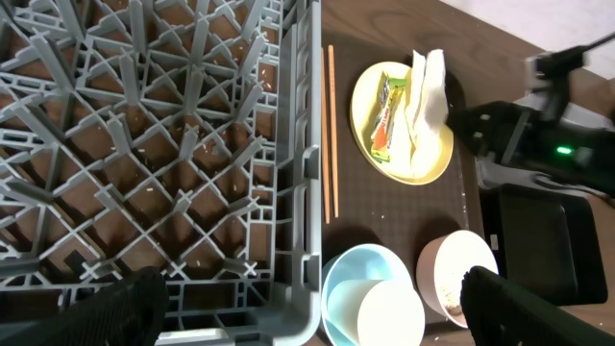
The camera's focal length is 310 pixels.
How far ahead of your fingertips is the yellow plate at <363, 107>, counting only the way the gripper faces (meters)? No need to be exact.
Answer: 0.36 m from the fingertips.
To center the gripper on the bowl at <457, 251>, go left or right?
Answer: Right, that's it.
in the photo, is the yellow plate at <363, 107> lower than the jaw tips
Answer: No.
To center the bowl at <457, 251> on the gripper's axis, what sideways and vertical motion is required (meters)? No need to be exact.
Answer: Move the gripper 0.20 m right and 0.21 m down.
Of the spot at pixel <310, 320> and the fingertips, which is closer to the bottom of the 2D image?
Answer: The spot at pixel <310, 320> is nearer the bottom of the 2D image than the fingertips.
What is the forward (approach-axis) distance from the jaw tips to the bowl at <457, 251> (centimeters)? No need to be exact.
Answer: Looks like 27 cm.
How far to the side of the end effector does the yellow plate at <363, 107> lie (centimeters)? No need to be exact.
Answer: My estimate is 8 cm right.
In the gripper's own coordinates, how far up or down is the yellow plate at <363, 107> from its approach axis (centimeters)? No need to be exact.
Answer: Move 4 cm down.
